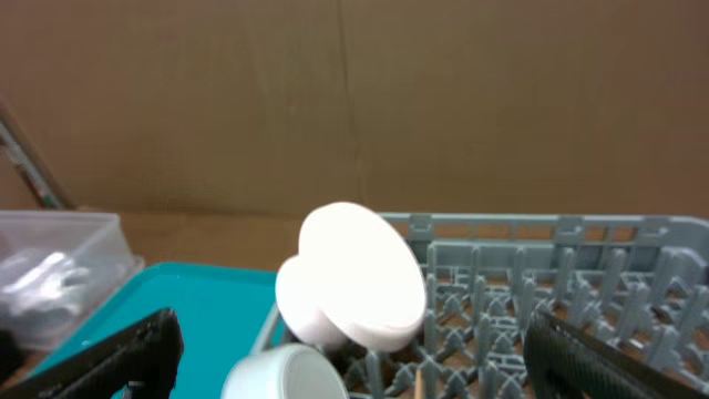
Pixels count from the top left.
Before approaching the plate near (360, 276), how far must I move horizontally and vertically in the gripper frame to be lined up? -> right 0.008 m, down 0.161 m
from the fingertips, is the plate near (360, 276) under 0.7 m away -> yes
